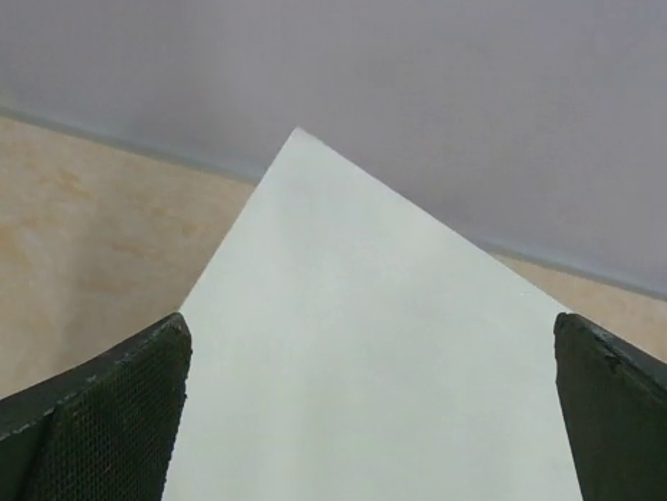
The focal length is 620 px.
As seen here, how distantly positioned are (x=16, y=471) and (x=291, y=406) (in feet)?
1.23

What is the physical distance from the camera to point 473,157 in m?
0.76

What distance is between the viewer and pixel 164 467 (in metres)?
0.13

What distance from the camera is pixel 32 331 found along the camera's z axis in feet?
1.85

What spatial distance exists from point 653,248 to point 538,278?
0.618 feet

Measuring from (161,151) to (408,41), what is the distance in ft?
1.05

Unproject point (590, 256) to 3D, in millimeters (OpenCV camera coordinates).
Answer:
(381, 10, 897)

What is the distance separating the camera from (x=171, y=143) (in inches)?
29.69

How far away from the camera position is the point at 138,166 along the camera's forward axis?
723mm

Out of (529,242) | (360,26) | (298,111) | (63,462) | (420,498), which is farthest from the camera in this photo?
(529,242)

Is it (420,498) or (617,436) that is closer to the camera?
(617,436)

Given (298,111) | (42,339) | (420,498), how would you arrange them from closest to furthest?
1. (420,498)
2. (42,339)
3. (298,111)

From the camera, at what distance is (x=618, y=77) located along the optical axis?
2.172 ft

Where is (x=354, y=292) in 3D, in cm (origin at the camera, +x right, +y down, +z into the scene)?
(1.6, 3.1, 44.8)

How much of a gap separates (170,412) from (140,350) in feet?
0.08

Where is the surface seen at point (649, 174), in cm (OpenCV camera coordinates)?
(40.5, -9.7, 77.0)

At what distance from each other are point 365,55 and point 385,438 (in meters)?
0.40

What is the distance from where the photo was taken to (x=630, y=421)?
0.337 feet

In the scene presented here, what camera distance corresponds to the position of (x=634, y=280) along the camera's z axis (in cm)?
93.4

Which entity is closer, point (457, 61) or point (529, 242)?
point (457, 61)

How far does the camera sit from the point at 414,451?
0.47 meters

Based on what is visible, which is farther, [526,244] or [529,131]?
[526,244]

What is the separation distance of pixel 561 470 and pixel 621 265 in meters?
0.51
